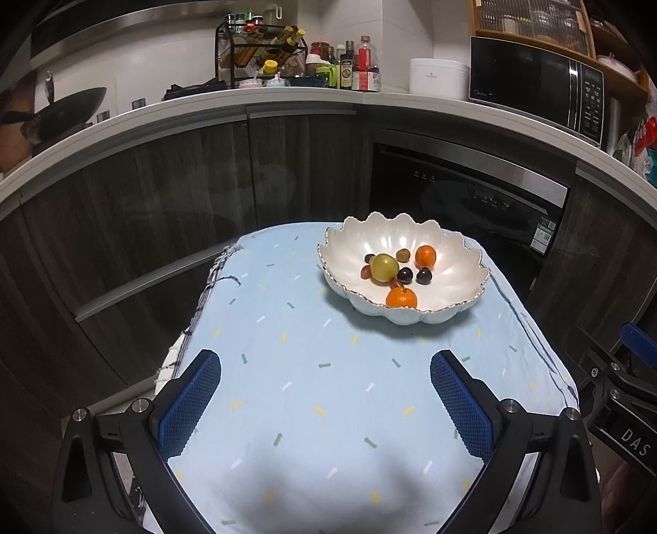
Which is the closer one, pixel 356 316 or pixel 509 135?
pixel 356 316

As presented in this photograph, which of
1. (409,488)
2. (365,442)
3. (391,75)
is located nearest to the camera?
(409,488)

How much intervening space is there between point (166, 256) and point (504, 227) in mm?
839

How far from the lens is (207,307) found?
1.204 ft

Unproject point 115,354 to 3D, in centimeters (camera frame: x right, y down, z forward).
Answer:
(-61.6, 24.2, 51.3)

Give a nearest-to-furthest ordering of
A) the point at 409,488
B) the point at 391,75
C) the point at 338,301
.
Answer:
the point at 409,488, the point at 338,301, the point at 391,75

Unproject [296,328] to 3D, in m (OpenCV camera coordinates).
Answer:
(-0.045, 0.086, 0.349)

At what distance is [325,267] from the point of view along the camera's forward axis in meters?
0.355

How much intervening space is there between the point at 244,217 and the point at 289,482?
0.603 m

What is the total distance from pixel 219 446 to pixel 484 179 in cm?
71.9

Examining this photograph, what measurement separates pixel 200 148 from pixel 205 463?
0.580 m

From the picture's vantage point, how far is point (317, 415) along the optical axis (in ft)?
0.794

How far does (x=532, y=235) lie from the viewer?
0.459m

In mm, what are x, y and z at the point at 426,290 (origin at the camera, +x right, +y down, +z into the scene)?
(165, 39, 409)

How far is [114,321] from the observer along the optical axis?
1.599 feet

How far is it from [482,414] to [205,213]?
637 millimetres

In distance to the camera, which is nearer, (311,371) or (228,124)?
(311,371)

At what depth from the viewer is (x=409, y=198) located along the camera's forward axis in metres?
0.731

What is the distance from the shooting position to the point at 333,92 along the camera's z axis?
590mm

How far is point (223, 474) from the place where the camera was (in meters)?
0.174

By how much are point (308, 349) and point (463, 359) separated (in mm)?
214

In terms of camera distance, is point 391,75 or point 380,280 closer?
point 380,280

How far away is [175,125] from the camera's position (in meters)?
0.414
